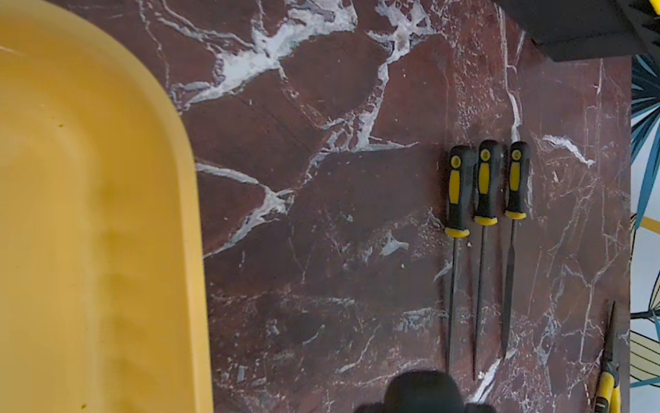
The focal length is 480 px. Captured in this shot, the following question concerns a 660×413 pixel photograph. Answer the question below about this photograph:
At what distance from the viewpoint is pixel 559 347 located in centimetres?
47.5

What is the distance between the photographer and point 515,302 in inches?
16.35

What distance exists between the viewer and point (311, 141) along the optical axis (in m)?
0.272

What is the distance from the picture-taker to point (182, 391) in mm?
176

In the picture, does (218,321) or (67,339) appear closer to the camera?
(67,339)

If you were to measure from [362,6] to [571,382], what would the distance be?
1.411 ft

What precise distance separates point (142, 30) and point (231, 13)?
4.2cm

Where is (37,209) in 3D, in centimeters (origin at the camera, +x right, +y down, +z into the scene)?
(-10.1, -0.1, 19.5)

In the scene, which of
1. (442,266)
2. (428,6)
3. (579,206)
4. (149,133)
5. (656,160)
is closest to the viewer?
(149,133)

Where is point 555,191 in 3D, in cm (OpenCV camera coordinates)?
(22.8, -1.3, 45.6)

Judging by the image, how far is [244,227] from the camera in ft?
0.826

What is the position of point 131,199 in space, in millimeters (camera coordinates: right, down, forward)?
(-67, -3, 186)

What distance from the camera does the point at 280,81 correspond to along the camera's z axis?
0.257m

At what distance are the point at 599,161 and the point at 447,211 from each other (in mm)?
300

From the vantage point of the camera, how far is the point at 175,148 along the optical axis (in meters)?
0.158

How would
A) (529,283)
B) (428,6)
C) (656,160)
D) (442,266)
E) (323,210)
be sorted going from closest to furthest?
(323,210), (428,6), (442,266), (529,283), (656,160)

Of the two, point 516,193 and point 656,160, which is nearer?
point 516,193

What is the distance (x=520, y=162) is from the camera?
38.2cm

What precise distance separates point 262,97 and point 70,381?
13.4cm

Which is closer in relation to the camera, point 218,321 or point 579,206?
point 218,321

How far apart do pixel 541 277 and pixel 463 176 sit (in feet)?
0.583

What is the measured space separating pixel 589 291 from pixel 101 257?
1.642 feet

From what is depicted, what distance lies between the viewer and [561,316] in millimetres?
475
